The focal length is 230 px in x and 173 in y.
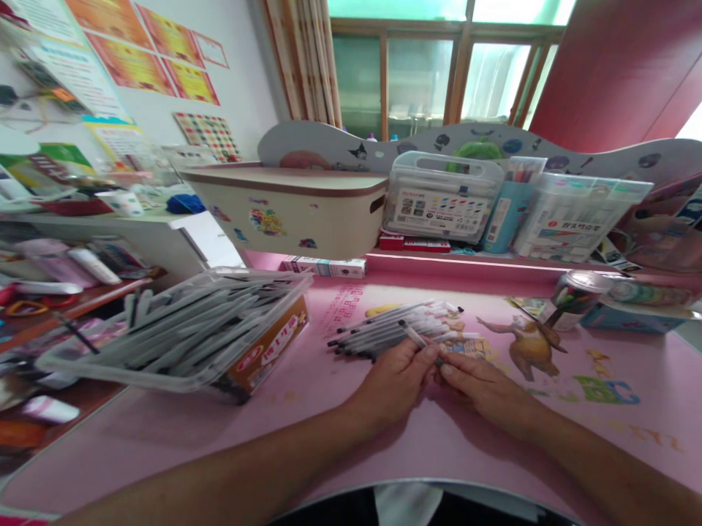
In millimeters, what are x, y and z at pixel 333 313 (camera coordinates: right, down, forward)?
(-28, 123, 441)

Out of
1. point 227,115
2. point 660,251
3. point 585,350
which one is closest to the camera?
point 660,251

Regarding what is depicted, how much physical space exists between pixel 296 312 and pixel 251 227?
0.16 metres

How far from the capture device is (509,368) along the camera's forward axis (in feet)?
0.93

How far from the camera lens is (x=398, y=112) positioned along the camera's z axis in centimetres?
204.9

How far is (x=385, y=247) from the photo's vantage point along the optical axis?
0.37m

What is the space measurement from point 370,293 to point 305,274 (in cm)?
17.1

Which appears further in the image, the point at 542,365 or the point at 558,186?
the point at 542,365

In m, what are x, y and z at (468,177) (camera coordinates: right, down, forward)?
(0.166, -0.163, 0.291)

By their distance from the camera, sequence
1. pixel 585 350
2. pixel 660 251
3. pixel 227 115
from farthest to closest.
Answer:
1. pixel 227 115
2. pixel 585 350
3. pixel 660 251

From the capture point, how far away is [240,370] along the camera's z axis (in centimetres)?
27.6

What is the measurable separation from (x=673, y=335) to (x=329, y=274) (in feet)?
2.26

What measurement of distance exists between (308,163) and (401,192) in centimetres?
19.6

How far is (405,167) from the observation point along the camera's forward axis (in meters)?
0.32

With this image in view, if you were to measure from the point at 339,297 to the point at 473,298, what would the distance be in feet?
0.90

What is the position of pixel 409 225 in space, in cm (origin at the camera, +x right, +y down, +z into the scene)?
(9.6, -8.1, 36.0)

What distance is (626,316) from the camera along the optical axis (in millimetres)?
276

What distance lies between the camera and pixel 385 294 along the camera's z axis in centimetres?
47.5

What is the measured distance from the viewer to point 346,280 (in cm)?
53.9

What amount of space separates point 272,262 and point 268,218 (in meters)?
0.25

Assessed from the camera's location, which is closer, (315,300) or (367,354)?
(367,354)

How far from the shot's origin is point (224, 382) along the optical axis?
26.5 centimetres

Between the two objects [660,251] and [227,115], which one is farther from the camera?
[227,115]
